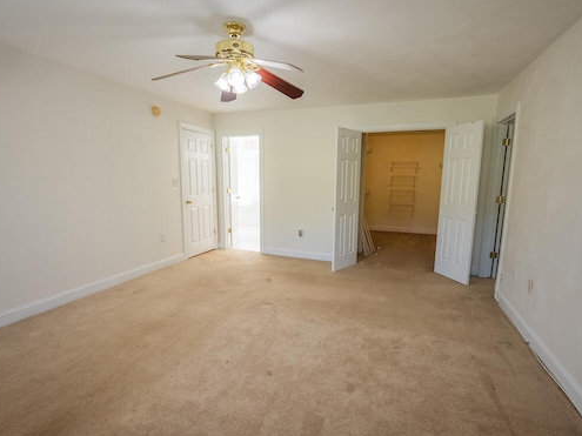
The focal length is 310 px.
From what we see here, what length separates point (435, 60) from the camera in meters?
2.90

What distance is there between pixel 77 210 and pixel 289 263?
2.86m

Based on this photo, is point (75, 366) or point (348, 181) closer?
point (75, 366)

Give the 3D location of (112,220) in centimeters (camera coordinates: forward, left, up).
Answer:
(364, 215, -4)

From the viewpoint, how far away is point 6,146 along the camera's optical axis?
263 cm

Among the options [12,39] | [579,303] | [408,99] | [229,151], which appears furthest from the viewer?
[229,151]

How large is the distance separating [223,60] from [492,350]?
299cm

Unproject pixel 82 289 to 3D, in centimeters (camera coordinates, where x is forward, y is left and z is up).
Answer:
(330, 229, -79)

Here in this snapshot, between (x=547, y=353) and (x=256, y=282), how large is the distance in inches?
111

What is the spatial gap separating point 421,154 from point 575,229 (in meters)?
5.61

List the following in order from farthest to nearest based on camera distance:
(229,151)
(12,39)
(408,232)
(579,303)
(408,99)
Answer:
1. (408,232)
2. (229,151)
3. (408,99)
4. (12,39)
5. (579,303)

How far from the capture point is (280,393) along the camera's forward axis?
1.89 m

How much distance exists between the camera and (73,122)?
10.4 ft

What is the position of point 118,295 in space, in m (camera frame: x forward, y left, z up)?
(3.39, 1.95, -0.88)

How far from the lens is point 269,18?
6.99ft

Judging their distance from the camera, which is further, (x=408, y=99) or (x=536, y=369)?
(x=408, y=99)

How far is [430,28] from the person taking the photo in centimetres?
230

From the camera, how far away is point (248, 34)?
7.79 ft

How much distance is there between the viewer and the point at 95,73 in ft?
10.9

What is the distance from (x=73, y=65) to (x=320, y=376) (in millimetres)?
3641

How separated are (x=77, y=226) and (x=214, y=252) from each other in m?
2.44

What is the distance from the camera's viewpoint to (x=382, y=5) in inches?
78.6

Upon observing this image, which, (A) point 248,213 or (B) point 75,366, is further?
(A) point 248,213
